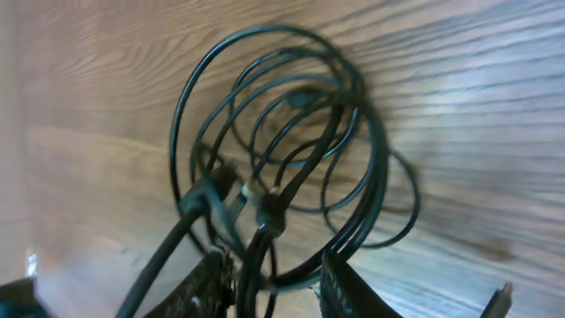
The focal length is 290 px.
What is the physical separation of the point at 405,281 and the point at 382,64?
5.79 inches

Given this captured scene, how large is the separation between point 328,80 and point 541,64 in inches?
4.72

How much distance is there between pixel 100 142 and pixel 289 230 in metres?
0.361

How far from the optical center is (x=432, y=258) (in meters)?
0.183

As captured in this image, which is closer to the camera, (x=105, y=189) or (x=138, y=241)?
(x=138, y=241)

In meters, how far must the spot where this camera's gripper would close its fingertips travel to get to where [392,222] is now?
0.127

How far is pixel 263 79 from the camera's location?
25.2cm

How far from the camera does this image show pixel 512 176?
15.6cm

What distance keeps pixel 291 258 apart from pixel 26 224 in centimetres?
76.5

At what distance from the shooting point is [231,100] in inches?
10.55

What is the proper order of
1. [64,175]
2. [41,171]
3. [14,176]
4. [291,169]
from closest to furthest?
[291,169]
[64,175]
[41,171]
[14,176]

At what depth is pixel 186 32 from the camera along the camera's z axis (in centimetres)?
30.8

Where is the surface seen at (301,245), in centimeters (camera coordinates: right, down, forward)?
(1.8, 7.3, 23.9)

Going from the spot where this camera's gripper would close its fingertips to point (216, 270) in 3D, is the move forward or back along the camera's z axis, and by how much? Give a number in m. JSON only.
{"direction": "back", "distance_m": 0.019}

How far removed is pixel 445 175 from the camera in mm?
175

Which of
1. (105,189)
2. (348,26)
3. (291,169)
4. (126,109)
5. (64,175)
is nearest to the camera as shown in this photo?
(348,26)

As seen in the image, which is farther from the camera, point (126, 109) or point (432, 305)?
point (126, 109)

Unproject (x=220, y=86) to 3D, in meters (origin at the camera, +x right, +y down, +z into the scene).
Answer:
(-0.059, -0.071, 0.283)

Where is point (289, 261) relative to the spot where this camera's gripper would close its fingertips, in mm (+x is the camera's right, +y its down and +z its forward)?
(8, 55, 154)

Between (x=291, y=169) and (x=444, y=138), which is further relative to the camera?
(x=291, y=169)

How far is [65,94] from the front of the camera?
0.517 metres

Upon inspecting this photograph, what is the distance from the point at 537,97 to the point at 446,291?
0.404ft

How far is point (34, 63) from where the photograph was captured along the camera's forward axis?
603 millimetres

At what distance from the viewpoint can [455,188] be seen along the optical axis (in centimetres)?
17.2

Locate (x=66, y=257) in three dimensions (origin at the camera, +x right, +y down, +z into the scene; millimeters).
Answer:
(-427, 200, 567)

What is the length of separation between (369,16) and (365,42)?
18mm

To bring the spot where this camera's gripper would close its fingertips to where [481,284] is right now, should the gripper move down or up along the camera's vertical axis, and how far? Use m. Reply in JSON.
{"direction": "down", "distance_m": 0.041}
